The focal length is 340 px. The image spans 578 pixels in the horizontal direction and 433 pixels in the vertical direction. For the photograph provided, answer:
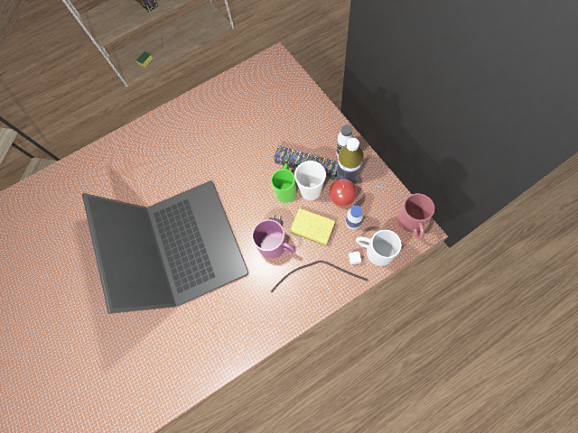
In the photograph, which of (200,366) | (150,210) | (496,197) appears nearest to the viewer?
(200,366)

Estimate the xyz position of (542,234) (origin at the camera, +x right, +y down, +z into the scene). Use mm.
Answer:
(1223, 85, 1644)

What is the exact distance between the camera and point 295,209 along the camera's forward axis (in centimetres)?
101.2

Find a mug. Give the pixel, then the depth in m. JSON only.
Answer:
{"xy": [270, 239], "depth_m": 0.981}

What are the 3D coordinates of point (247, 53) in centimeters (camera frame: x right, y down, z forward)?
(-26.7, -106.0, 221.4)

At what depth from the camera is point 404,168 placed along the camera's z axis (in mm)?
1624

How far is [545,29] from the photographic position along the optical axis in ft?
2.46

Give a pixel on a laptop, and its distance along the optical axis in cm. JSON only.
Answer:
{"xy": [163, 249], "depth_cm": 98.9}

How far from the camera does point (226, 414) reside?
148.0cm

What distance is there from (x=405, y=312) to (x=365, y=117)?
0.96 m

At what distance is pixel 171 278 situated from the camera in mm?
956

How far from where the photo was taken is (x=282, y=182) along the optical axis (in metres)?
1.03

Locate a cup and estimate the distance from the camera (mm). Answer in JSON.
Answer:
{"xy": [310, 179], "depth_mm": 1015}

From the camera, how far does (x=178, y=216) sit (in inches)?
40.20

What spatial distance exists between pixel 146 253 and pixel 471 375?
140.7cm

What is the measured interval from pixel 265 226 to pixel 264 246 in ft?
0.20

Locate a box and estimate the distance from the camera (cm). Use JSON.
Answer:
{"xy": [301, 157], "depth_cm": 102.9}

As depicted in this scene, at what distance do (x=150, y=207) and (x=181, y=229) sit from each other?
12.8cm

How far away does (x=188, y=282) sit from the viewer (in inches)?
37.30

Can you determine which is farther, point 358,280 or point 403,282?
point 403,282

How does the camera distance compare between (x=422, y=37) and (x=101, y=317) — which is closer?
(x=101, y=317)
